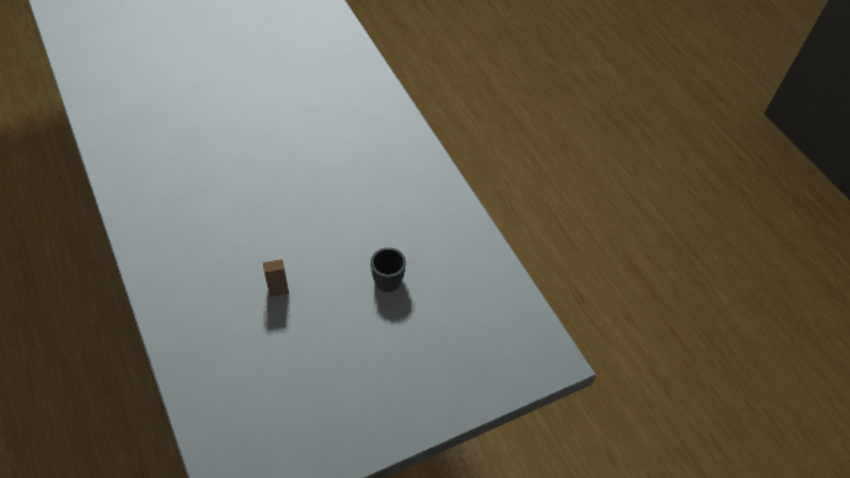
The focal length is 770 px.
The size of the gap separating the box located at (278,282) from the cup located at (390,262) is 4 inches.
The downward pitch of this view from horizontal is 54 degrees.
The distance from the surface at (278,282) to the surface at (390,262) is 6 inches.
